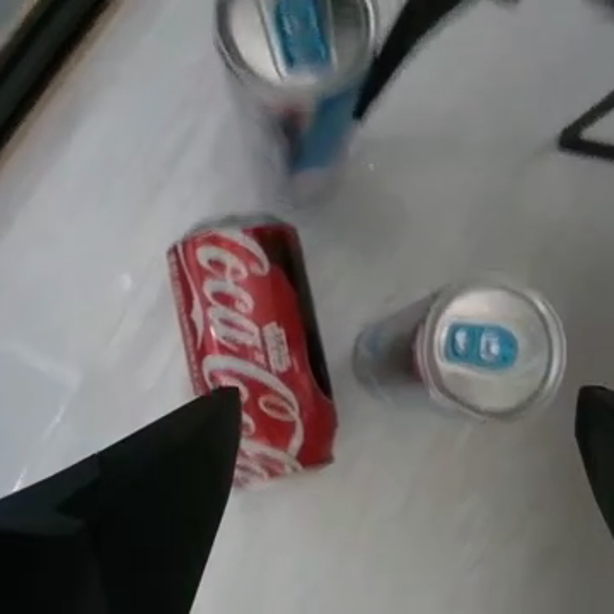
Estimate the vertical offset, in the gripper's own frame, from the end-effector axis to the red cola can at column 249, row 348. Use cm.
The gripper should go 4 centimetres down.
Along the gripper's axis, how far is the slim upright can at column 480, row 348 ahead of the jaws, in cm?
8 centimetres from the fingertips.
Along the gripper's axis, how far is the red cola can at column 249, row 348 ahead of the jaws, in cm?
12 centimetres from the fingertips.
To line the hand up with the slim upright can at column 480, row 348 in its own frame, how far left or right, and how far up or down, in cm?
Go 3 centimetres right and 2 centimetres down.
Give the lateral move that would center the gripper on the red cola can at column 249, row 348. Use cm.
That's 6 centimetres left.
